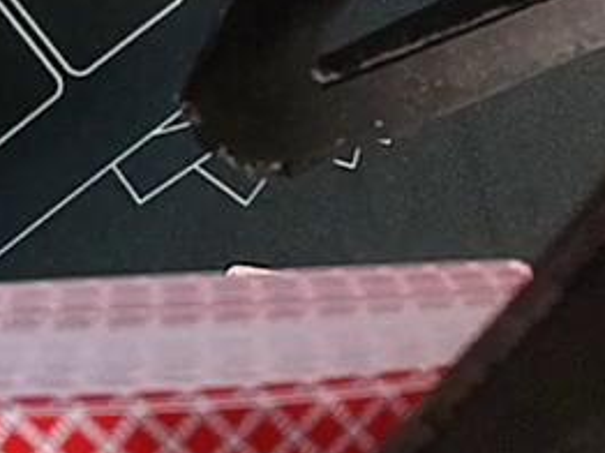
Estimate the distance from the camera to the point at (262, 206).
19.3 cm.
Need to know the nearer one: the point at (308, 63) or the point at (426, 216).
The point at (308, 63) is nearer.
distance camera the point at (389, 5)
Around 18.6 cm.
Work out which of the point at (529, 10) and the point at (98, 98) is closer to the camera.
Pretty sure it's the point at (529, 10).
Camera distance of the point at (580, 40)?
Approximately 9.2 cm.
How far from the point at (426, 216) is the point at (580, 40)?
Somewhere around 11.6 cm.
